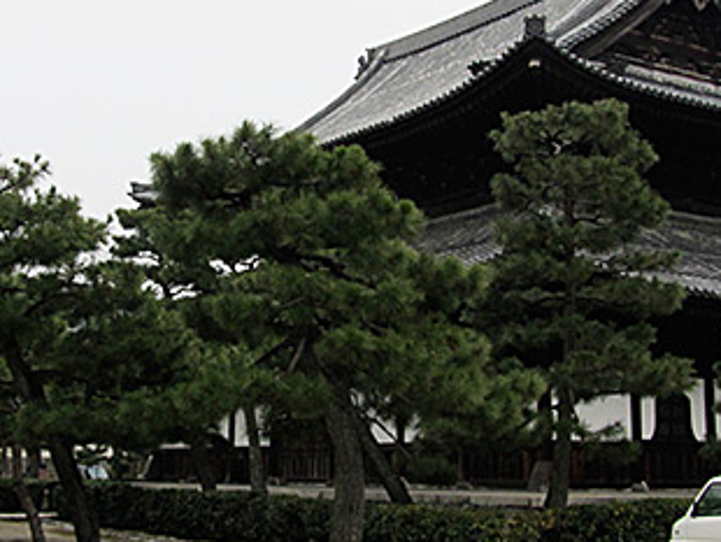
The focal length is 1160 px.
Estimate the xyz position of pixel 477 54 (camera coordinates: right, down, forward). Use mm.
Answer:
(2848, -5286, 28652)

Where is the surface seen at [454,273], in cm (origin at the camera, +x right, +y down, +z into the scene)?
(105, 3, 1310)

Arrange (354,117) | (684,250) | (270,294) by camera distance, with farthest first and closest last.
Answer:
(354,117), (684,250), (270,294)

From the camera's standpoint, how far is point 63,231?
15366 mm

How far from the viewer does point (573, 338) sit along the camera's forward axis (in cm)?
1638

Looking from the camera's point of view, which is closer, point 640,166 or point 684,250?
point 640,166

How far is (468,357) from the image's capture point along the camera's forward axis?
12653 millimetres

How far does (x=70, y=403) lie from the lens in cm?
1472

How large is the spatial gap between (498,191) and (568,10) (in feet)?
34.3

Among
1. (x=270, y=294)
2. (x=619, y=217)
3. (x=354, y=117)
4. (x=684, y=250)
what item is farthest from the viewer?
(x=354, y=117)

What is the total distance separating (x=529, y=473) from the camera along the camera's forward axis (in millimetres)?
19785

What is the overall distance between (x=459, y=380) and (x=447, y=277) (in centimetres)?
133

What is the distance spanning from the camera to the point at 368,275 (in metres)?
12.8

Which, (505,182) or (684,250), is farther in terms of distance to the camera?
(684,250)

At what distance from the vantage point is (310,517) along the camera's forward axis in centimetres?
2010

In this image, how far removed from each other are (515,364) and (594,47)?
10498 mm

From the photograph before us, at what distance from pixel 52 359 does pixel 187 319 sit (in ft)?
9.25

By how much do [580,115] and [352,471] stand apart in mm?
6980

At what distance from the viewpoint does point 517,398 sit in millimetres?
13329

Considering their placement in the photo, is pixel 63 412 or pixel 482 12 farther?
pixel 482 12

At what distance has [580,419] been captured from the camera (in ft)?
58.9

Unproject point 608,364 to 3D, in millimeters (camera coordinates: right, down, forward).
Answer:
(3310, 1249, 15820)

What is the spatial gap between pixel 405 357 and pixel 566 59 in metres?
9.16
